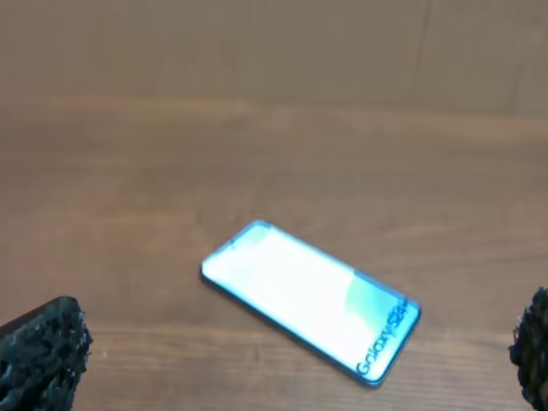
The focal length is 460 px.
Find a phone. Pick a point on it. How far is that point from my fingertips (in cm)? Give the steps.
Where the fingertips would meet: pixel (306, 322), depth ≈ 9.5 cm
Phone: pixel (319, 300), depth ≈ 32.8 cm
Ahead = object depth - fingertip depth = 32.8 - 9.5 = 23.3 cm
Right of the fingertips ≈ 0.8 cm
Down from the fingertips ≈ 6.6 cm
Straight-line distance = sqrt(ahead^2 + right^2 + down^2) = sqrt(23.3^2 + 0.8^2 + 6.6^2) = 24.2 cm
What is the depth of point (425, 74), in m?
0.62
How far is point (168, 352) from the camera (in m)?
0.30
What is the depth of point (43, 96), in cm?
60.9
